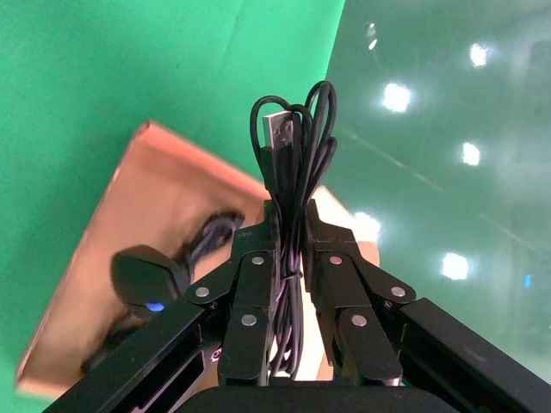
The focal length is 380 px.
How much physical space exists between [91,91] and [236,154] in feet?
0.55

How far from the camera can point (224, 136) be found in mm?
444

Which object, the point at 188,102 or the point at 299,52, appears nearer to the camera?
the point at 188,102

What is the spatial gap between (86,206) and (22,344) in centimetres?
12.9

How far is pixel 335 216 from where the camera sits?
0.51m

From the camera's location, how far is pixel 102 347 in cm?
34.7

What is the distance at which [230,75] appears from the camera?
45.6cm

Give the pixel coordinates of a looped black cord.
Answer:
[293,143]

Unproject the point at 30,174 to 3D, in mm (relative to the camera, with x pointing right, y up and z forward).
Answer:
(-216, 28, 325)

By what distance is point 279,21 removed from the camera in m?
0.50

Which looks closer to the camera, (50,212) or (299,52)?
(50,212)

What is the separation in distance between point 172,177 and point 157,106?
3.09 inches

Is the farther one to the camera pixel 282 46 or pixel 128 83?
pixel 282 46

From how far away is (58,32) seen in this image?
0.35 meters

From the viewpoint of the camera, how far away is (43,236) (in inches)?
12.85

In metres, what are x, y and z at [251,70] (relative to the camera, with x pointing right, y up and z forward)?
(-0.030, 0.171, 0.473)

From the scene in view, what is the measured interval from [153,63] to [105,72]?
0.05 meters

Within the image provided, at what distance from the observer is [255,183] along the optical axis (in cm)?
40.1
